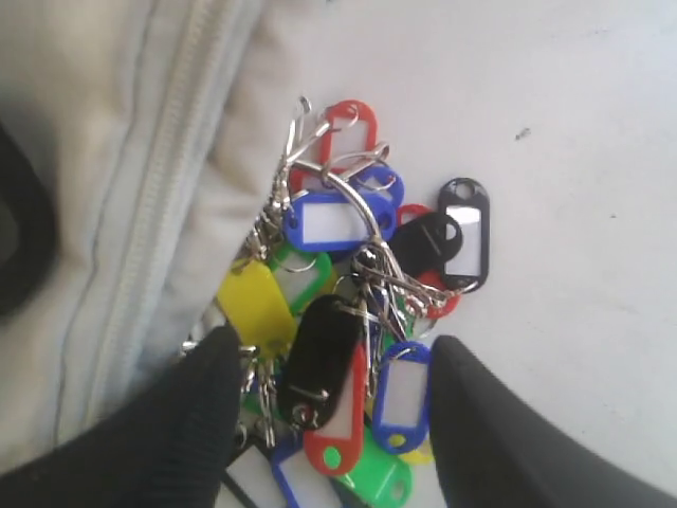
### What's the camera depth reading for the tags at pixel column 326, row 224?
7.7 inches

### Farther one, the surface at column 289, row 424 or the surface at column 494, row 119?
the surface at column 494, row 119

### what's the real distance the tags at pixel column 326, row 224 to the surface at column 289, row 424
2.8 inches

### Give me the range from the camera to the surface at column 129, row 118.
3.5 inches

### distance from camera to the surface at column 475, row 279?
8.3 inches

### I need the depth offset of the surface at column 540, row 29 relative to the surface at column 156, row 310, please.
4.3 inches

